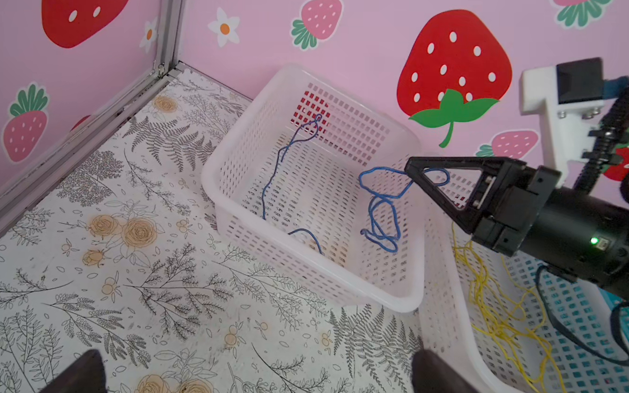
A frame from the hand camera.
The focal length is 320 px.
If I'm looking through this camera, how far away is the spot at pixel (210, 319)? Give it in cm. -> That's 33 cm.
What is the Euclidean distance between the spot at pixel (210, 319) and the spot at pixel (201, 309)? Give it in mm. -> They're about 14 mm apart.
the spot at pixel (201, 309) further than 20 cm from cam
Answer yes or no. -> Yes
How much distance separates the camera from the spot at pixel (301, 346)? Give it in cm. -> It's 37 cm away.
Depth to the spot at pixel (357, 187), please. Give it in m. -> I'd say 0.59 m.
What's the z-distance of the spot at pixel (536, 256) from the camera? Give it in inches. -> The camera is 11 in from the spot at pixel (536, 256).
